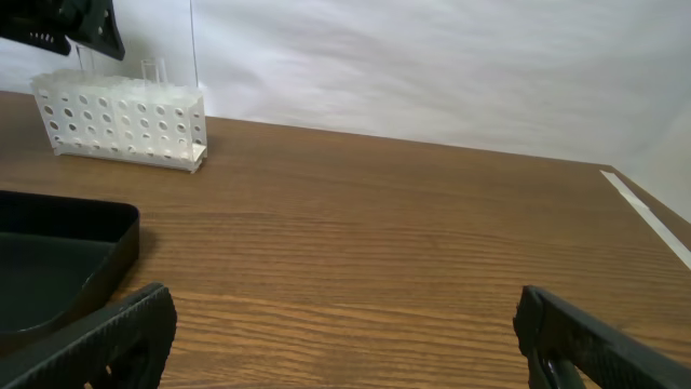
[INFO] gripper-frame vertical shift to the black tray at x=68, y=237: 4.5in down.
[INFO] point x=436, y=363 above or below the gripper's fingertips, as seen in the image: Below.
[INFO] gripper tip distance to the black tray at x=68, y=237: 13.5in.
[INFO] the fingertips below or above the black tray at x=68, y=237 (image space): Below.
